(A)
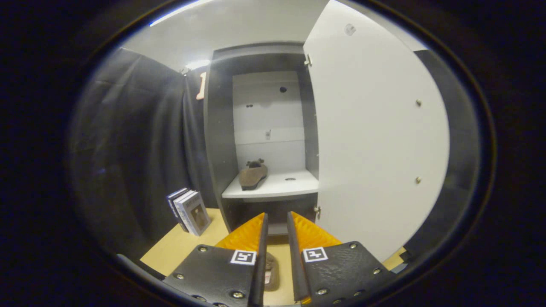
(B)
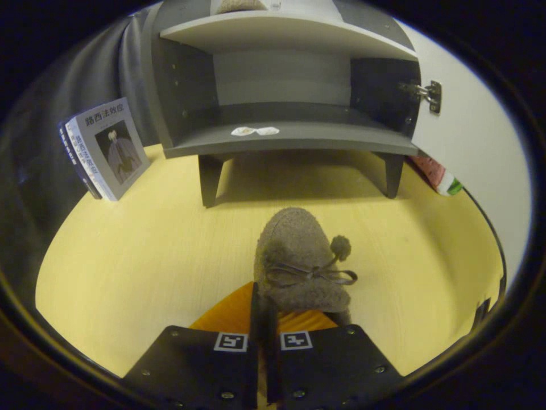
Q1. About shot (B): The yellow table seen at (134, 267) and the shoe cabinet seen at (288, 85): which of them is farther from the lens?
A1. The shoe cabinet is further.

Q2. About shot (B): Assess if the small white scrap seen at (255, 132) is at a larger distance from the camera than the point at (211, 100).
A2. no

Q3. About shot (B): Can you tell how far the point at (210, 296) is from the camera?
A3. Depth: 173 millimeters.

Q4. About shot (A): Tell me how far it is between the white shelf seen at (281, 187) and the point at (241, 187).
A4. They're about 140 millimeters apart.

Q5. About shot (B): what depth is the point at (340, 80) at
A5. It's roughly 353 millimeters from the lens.

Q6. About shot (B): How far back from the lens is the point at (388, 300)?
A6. I'd estimate 160 millimeters.

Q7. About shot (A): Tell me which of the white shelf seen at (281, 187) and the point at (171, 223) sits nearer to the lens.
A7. the white shelf seen at (281, 187)

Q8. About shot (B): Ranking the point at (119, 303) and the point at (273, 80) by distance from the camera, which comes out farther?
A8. The point at (273, 80) is further.

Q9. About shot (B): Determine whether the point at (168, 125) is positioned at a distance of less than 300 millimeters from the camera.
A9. yes

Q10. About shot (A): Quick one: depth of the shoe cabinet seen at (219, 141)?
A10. It's about 459 millimeters away.

